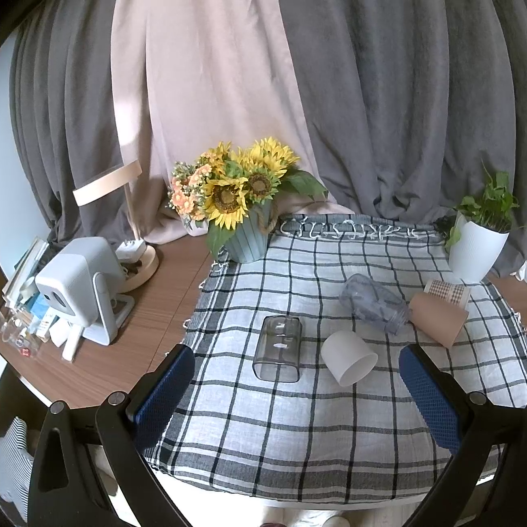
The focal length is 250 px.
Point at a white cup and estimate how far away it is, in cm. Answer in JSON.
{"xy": [347, 357], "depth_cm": 31.5}
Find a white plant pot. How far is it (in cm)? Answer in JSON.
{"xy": [475, 251], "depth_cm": 44.5}
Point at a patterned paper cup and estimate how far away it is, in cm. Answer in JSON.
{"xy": [447, 289], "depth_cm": 40.8}
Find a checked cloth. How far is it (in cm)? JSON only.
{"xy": [299, 425], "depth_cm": 29.6}
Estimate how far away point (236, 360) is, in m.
0.38
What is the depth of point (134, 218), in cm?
59.6
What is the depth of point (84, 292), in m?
0.32
